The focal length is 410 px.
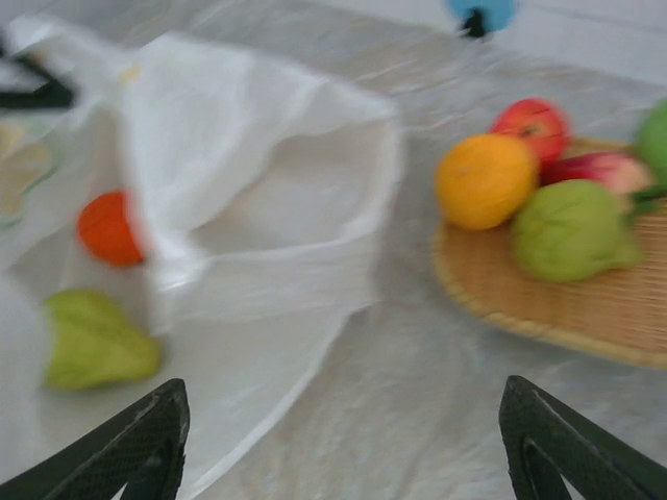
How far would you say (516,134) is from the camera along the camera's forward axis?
307 millimetres

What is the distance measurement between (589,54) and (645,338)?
0.355 m

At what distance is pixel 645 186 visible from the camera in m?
0.290

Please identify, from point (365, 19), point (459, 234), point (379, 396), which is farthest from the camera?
point (365, 19)

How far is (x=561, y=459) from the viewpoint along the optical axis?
2.76 inches

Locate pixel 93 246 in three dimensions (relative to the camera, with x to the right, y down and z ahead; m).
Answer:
(-0.194, -0.003, 0.322)

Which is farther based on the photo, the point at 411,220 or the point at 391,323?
the point at 411,220

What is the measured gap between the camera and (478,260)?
1.009 feet

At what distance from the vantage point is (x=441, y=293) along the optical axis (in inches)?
12.34

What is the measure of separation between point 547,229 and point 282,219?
0.213 metres

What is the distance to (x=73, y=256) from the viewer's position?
368 millimetres

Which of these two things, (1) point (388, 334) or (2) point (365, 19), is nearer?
(1) point (388, 334)

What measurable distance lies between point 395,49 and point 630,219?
33.7 centimetres

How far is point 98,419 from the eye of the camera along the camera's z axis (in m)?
0.285

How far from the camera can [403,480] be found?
0.811 ft

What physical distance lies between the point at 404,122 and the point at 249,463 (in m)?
0.341

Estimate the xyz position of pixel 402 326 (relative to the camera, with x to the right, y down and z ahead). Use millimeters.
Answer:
(48, 56, 302)
